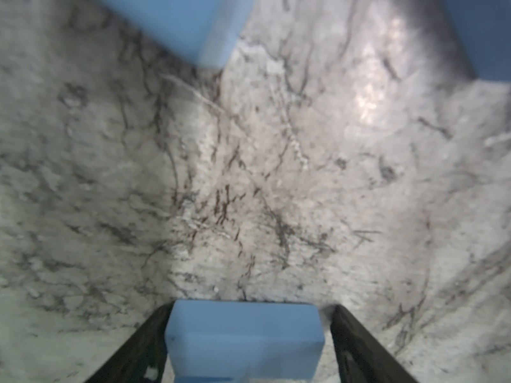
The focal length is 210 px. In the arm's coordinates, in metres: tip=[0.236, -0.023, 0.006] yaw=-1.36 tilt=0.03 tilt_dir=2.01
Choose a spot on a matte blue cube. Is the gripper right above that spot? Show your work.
Matte blue cube: pixel (228, 341)
Spot straight below the gripper: (246, 315)
Offset right in the picture ~ -0.006 m
Offset up in the picture ~ 0.009 m, ignoring height (the point only appears below the landing spot because of the viewpoint)
Picture right, in the arm's axes = (cos(yaw), sin(yaw)) = (cos(-1.36), sin(-1.36)) = (0.209, -0.978)
Picture up, in the arm's axes = (-sin(yaw), cos(yaw)) = (0.978, 0.209)
Move = offset right * picture right + offset up * picture up = -0.006 * (0.209, -0.978) + 0.009 * (0.978, 0.209) = (0.008, 0.008) m
Target = tip + move = (0.236, -0.023) + (0.008, 0.008) = (0.244, -0.015) m
Length of the move = sqrt(0.008**2 + 0.008**2) = 0.011 m
Lined up (within 0.02 m)? 0.011 < 0.02, so yes
